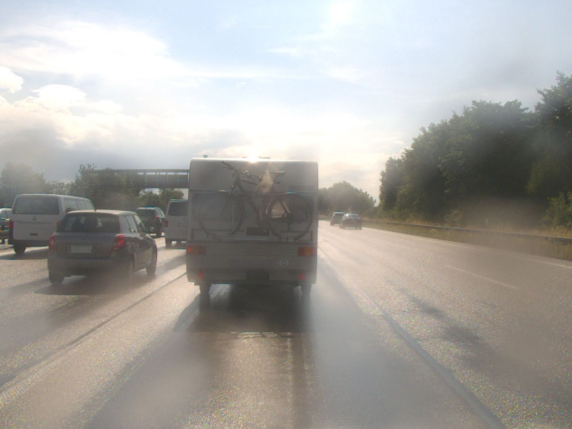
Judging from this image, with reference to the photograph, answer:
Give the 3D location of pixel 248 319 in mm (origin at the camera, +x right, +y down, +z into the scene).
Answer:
(-587, 1578, 9924)

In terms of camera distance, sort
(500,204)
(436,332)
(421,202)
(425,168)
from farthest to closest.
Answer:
(421,202) → (425,168) → (500,204) → (436,332)

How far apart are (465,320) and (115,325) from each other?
497cm

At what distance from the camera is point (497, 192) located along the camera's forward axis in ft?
133

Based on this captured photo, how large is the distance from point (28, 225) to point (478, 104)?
103 feet

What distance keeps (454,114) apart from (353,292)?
3741 cm

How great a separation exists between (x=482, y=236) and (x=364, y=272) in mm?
18519

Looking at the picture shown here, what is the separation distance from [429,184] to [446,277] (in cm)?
4501

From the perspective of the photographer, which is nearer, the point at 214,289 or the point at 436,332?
the point at 436,332

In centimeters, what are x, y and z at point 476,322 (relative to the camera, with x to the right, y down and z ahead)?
(268, 145, 879)

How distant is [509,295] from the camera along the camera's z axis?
11.9 metres

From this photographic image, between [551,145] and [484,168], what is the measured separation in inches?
213

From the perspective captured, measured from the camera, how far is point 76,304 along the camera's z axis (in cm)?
1012

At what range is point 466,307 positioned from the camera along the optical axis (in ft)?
34.0

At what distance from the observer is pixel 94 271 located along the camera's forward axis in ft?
39.5

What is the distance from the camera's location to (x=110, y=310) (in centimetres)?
980

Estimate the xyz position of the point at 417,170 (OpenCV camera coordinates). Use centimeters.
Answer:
(1247, -396, 5908)

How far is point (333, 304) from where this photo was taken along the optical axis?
10.1 meters

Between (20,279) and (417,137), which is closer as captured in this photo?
(20,279)

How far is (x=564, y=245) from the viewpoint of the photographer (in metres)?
23.7

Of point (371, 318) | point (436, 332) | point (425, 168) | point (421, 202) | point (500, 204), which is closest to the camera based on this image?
point (436, 332)

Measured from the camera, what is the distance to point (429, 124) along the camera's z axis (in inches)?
2406

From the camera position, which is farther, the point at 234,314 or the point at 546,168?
the point at 546,168
